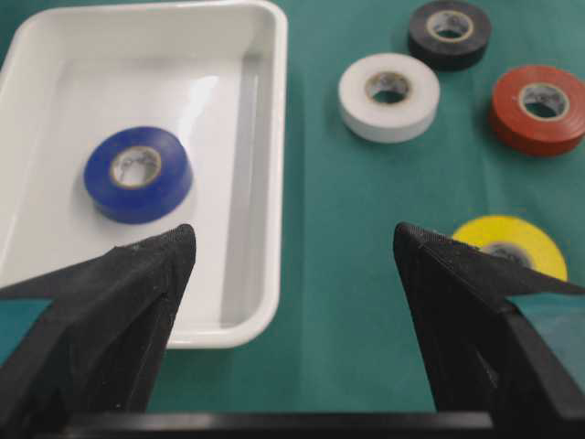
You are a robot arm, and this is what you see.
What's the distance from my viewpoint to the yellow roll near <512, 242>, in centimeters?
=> 37.0 centimetres
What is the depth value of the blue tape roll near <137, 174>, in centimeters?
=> 43.3 centimetres
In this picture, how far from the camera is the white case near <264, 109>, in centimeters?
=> 44.5 centimetres
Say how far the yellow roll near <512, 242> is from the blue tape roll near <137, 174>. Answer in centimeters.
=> 26.7 centimetres
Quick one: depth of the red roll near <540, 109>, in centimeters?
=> 44.8 centimetres
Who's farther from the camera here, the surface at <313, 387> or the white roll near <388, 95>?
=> The white roll near <388, 95>
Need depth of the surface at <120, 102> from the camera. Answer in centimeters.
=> 48.3 centimetres
